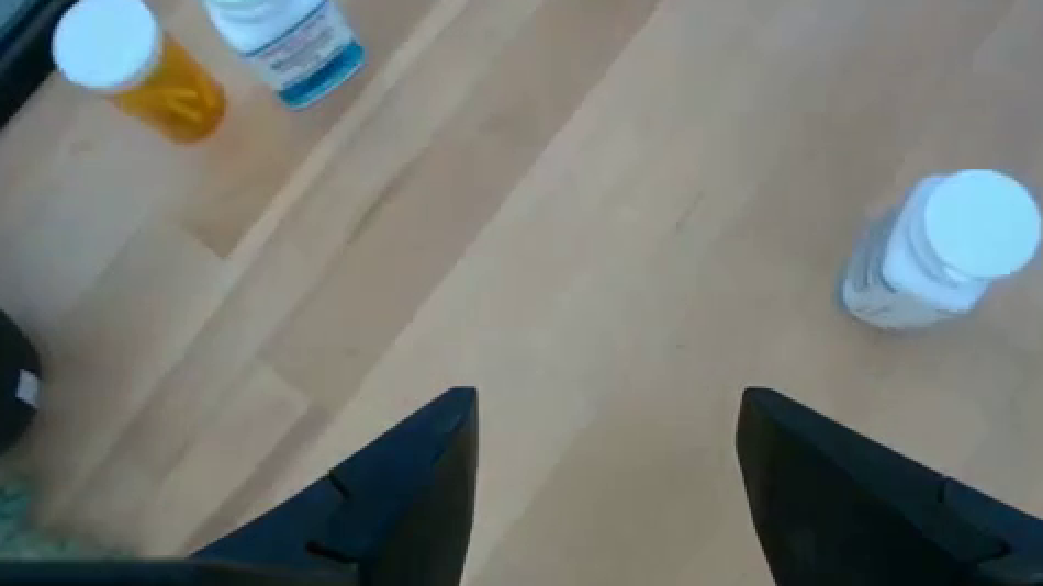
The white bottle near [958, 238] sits 241 mm from the camera.
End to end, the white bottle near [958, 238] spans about 81 mm.
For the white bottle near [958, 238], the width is 43 mm.
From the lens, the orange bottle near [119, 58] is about 297 mm away.
